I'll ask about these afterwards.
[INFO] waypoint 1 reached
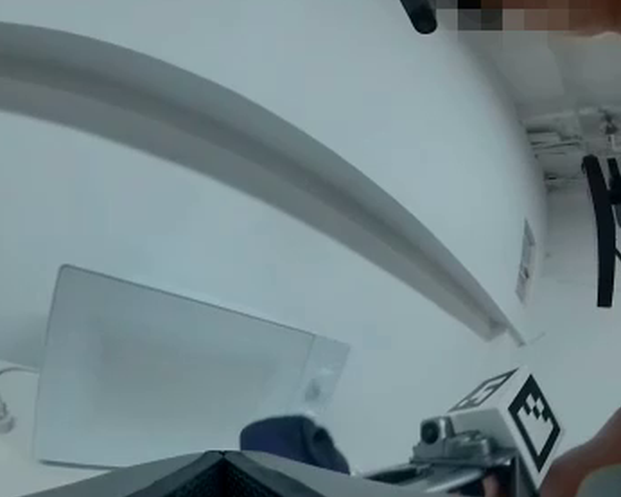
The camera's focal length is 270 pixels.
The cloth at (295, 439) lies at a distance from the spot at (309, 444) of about 9 millimeters.
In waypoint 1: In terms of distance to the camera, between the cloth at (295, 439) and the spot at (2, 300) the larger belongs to the spot at (2, 300).
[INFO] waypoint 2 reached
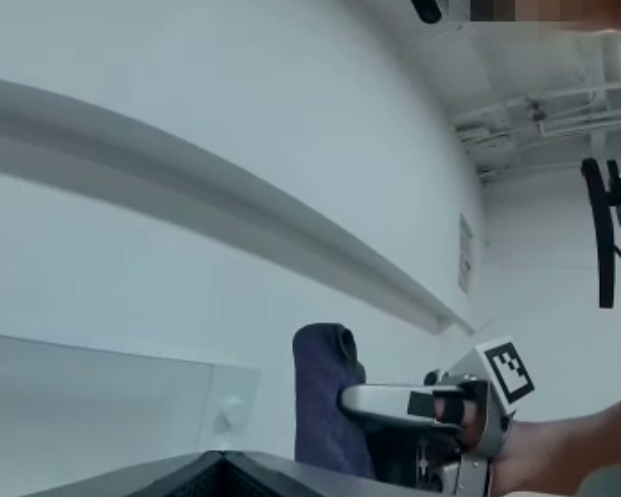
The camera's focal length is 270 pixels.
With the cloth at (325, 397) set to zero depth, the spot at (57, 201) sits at 289 millimeters.
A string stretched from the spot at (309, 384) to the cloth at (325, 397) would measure 17 millimeters.
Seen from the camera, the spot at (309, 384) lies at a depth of 211 millimeters.
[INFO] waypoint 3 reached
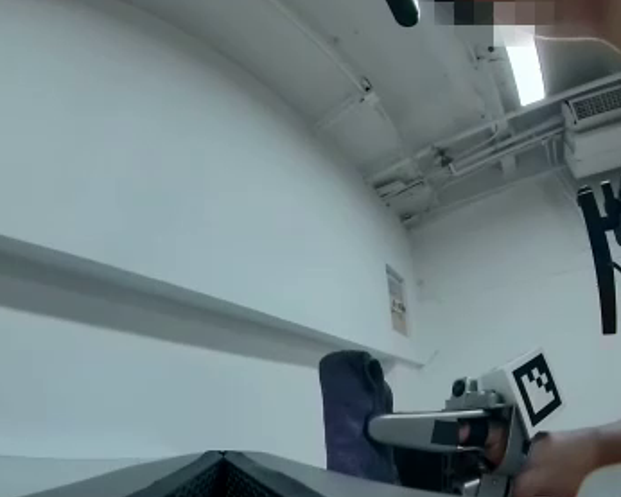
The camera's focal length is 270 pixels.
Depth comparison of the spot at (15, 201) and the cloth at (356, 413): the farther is the spot at (15, 201).
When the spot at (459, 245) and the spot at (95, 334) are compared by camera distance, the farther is the spot at (459, 245).
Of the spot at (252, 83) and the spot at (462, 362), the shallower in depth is the spot at (252, 83).
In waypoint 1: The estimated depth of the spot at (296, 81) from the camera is 723 millimeters.
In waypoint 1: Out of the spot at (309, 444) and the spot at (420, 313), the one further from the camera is the spot at (420, 313).
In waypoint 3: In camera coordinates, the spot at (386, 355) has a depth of 1945 millimeters.
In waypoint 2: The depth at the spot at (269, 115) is 828 millimeters.
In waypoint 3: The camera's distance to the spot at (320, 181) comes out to 1906 millimeters.
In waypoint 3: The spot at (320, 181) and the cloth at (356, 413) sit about 1790 millimeters from each other.
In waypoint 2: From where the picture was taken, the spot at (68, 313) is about 462 millimeters away.
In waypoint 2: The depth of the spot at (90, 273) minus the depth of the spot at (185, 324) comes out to -165 millimeters.
